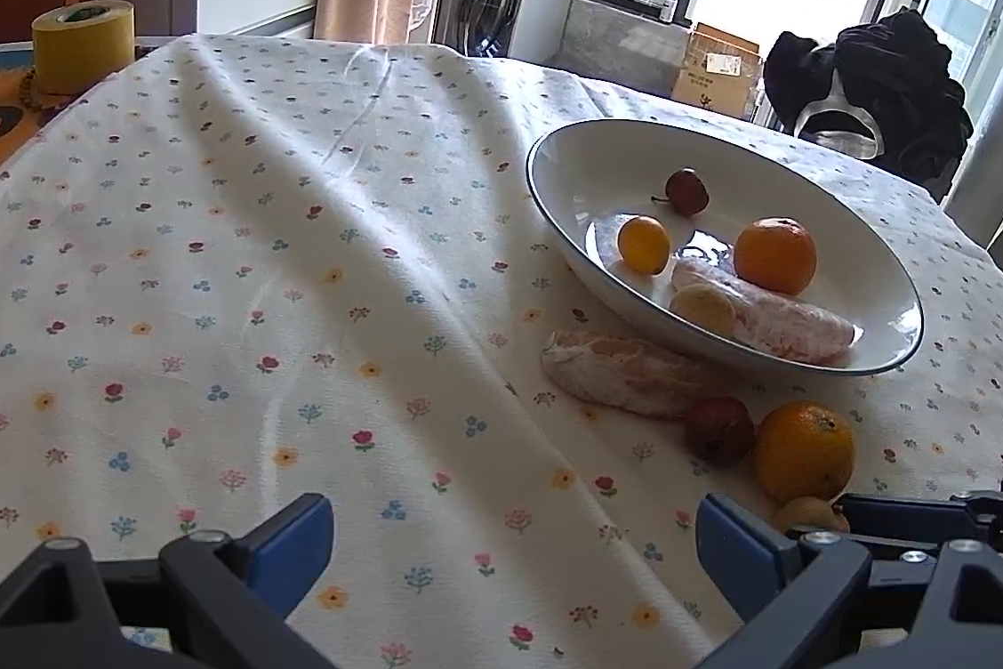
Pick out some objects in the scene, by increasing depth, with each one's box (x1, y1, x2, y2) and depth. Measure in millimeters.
orange fruit: [753, 401, 855, 504], 206 mm
dark red fruit: [684, 397, 755, 467], 219 mm
raw meat piece: [541, 331, 724, 419], 228 mm
small yellow fruit: [669, 285, 735, 338], 257 mm
raw meat piece: [670, 259, 856, 364], 265 mm
small yellow fruit: [617, 216, 671, 275], 292 mm
orange fruit: [732, 218, 817, 295], 295 mm
white bowl: [526, 119, 923, 376], 330 mm
yellow tape roll: [32, 0, 135, 96], 339 mm
dark red fruit: [652, 168, 710, 216], 344 mm
cardboard box: [672, 22, 762, 120], 2229 mm

